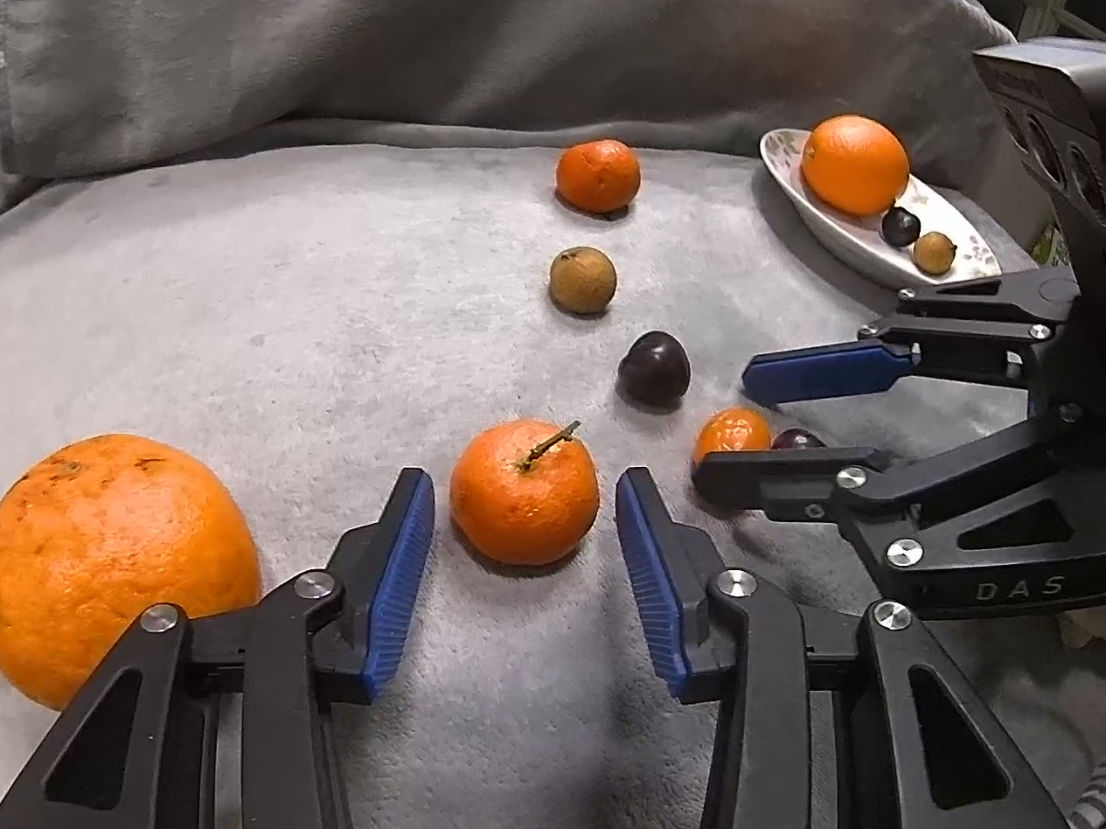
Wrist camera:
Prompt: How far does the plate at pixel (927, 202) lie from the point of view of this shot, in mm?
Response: 297

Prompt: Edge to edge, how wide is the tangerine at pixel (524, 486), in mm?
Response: 36

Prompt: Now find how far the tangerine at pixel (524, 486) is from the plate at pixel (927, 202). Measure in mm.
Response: 365

